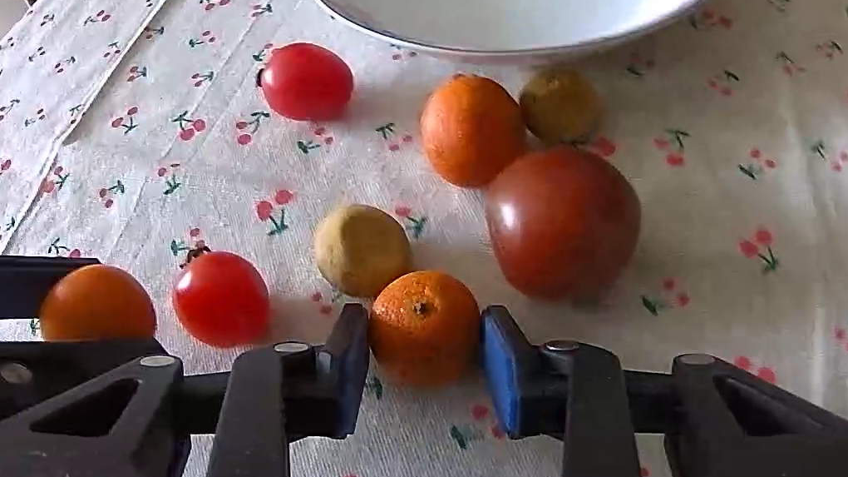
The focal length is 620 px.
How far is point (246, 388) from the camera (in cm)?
8.1
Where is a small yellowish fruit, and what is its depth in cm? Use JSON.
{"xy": [559, 103], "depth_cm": 19.5}
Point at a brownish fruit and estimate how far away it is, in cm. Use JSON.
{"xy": [361, 250], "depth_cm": 17.1}
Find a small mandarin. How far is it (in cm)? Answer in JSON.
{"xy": [424, 325], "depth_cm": 13.0}
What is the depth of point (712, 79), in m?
0.21
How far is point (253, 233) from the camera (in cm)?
20.4
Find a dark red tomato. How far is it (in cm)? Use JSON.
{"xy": [562, 221], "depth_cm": 15.1}
